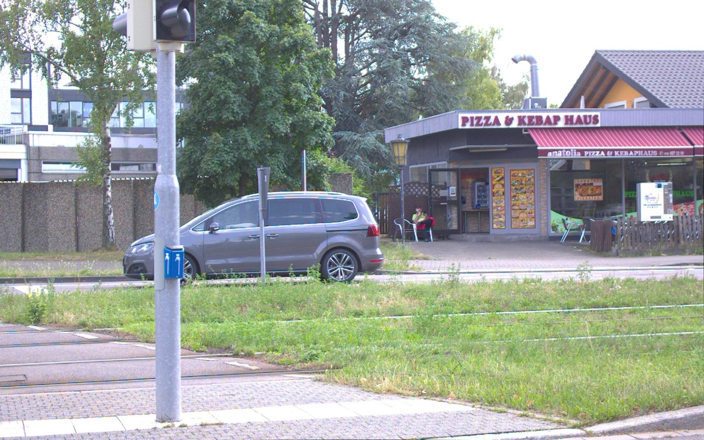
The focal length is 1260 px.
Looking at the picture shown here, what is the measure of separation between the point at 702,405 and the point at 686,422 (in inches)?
11.8

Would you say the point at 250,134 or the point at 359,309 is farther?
the point at 250,134

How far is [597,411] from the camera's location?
26.4 ft

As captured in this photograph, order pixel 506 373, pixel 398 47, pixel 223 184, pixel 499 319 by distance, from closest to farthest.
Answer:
pixel 506 373
pixel 499 319
pixel 223 184
pixel 398 47

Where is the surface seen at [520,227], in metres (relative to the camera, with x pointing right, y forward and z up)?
(5.34, 39.29, -0.37)

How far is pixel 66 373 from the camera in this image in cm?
1084

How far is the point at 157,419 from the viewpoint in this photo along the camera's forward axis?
8.26 metres

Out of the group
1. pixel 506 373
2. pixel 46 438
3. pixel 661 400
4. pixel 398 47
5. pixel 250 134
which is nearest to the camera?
pixel 46 438

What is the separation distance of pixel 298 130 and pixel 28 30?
8.07 metres

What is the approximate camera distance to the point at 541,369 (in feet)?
31.4

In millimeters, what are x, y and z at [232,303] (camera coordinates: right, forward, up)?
(-1550, 16592, -1156)

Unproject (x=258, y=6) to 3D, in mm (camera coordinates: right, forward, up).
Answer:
(-2444, 33666, 5566)

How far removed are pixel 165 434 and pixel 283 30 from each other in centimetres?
2640

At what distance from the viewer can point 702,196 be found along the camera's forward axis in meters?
38.9

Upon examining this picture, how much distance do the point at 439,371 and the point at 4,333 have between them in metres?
6.61

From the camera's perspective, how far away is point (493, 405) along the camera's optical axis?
28.1ft

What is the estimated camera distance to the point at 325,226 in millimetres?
22961

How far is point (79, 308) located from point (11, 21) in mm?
20000

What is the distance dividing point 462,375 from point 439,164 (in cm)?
3309

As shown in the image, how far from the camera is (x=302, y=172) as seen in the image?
34310 millimetres

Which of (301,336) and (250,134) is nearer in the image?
(301,336)

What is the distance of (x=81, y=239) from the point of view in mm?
40655

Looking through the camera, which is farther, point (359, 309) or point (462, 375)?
point (359, 309)
